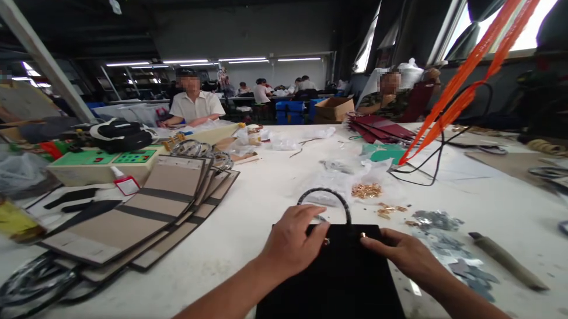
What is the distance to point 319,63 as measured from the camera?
5798 mm

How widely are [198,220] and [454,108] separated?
826 millimetres

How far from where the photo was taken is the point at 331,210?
1.917ft

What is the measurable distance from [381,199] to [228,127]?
0.75m

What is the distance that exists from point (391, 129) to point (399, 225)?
99.5 cm

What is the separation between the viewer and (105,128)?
69.1 centimetres

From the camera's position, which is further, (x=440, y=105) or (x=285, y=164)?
(x=285, y=164)

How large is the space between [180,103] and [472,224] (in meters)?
2.41

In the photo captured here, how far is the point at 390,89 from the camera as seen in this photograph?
1.83m

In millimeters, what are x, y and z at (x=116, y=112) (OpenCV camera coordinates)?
(-4071, -1523, 4372)

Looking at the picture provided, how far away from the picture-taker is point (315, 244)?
0.925 feet

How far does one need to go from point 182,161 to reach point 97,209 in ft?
1.09

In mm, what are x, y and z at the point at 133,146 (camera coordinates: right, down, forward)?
(-645, -73, 773)

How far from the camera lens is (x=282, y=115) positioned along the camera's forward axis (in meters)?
3.71

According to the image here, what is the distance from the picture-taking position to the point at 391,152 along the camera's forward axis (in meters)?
0.84

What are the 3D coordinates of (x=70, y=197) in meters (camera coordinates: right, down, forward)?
(-0.791, 0.186, 0.658)

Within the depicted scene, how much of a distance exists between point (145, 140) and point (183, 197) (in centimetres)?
45.1

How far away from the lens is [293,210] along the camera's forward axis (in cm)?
32.2

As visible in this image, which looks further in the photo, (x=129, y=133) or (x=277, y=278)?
(x=129, y=133)

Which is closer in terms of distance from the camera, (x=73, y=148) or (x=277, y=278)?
(x=277, y=278)

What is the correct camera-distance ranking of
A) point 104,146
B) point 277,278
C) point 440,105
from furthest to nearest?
point 104,146 > point 440,105 > point 277,278

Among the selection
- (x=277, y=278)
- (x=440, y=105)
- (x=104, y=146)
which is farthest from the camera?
(x=104, y=146)

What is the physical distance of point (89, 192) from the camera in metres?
0.69
